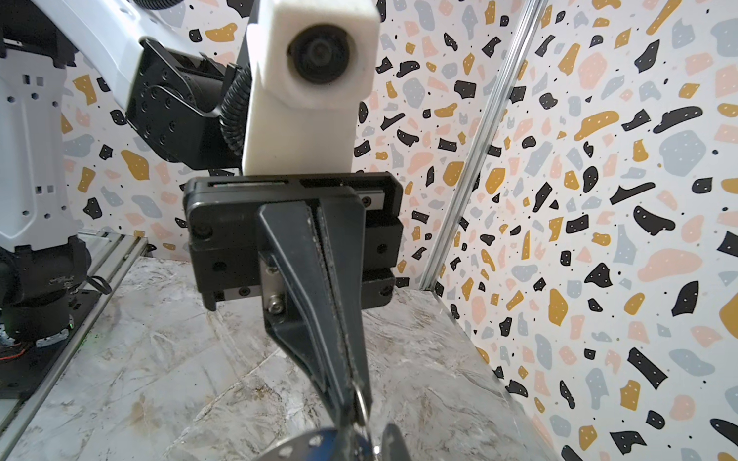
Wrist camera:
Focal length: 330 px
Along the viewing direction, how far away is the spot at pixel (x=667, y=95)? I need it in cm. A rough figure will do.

The depth is 51 cm.

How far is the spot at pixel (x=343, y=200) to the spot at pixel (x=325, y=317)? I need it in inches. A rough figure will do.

Around 2 in, point to point.

